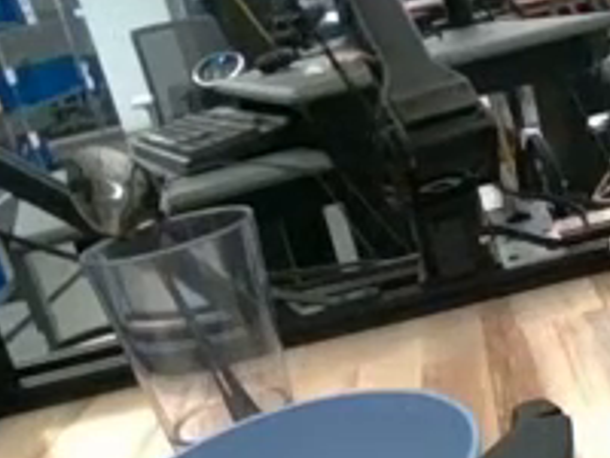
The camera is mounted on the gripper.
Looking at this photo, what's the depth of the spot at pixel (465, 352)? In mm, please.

651

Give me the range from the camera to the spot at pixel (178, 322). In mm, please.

584

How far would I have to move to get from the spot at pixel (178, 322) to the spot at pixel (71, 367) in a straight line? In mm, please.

290

